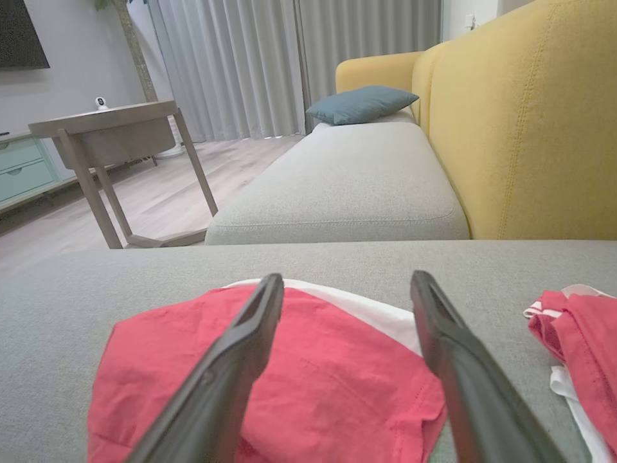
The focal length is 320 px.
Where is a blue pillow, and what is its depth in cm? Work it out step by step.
Pixel: (355, 107)
Endpoints: (314, 117), (411, 93)
Apparent span = √((411 − 314)² + (117 − 93)²) = 100 px
True span ≈ 53.4 cm
Distance = focal length × true span ÷ apparent span = 320 × 53.4 ÷ 100 = 170.9 cm
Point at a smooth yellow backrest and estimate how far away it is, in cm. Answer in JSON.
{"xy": [583, 87], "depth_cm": 40.8}
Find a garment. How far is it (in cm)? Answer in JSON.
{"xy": [346, 400], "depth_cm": 19.3}
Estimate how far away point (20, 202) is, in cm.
187.3
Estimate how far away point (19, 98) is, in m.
2.100
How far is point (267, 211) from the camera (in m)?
0.675
